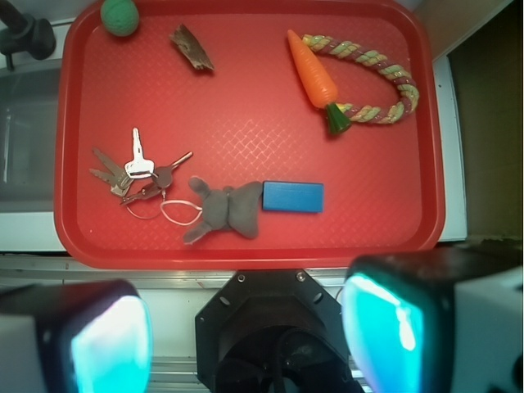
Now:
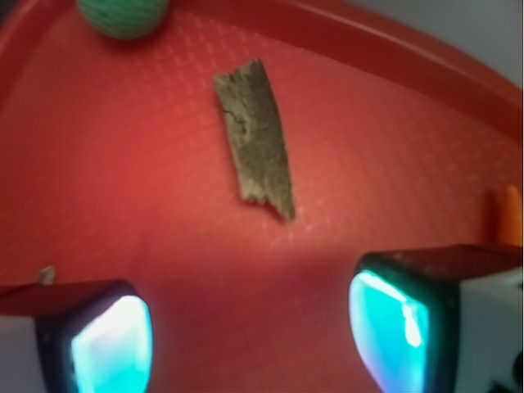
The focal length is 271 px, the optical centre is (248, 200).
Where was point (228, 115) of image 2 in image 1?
[179, 45]
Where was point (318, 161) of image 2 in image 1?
[218, 52]
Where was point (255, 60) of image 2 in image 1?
[180, 24]
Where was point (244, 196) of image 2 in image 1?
[195, 66]
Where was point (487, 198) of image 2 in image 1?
[288, 40]
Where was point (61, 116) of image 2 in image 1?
[113, 75]
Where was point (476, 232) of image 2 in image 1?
[287, 53]
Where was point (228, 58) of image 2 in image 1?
[169, 28]
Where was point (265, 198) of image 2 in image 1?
[202, 65]
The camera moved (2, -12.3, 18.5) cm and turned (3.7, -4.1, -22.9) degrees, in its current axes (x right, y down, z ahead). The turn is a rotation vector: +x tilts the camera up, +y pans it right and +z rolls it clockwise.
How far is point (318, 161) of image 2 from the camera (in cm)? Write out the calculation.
In image 1: (218, 52)
Lens distortion: small
Corrected for the turn = (218, 52) rotated by (-3.7, 4.1, 22.9) degrees = (292, 77)
Parallax in y = 77 - 161 = -84 px
Pixels from centre = 77 - 200 = -123 px
Depth = (focal length × move down - pixels from centre × move ahead) / parallax = (271 × (-12.3) - (-123) × 18.5) / (-84) = (-3333.3 - (-2275.5)) / (-84) = -1057.8 / (-84) = 12.6 cm
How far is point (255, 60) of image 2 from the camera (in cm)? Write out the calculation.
In image 1: (180, 24)
Lens distortion: too large to triangulate
Depth ≈ 10.6 cm
